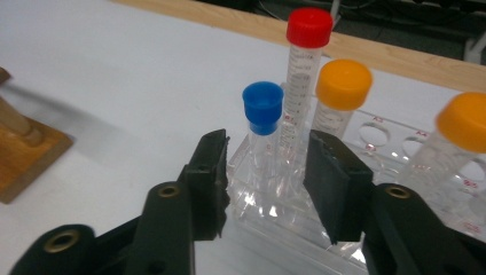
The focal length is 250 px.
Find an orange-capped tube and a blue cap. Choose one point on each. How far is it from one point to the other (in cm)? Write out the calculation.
Orange-capped tube: at (345, 81), depth ≈ 9.6 cm
Blue cap: at (264, 93), depth ≈ 10.0 cm
Offset in the image plane ≈ 3.1 cm
Depth offset = 10.0 − 9.6 = 0.4 cm
Distance = √(offset in the image plane² + depth offset²) = √(3.1² + 0.4²) = 3.1 cm
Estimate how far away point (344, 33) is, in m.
1.458
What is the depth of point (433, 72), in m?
0.314
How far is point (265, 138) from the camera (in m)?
0.114
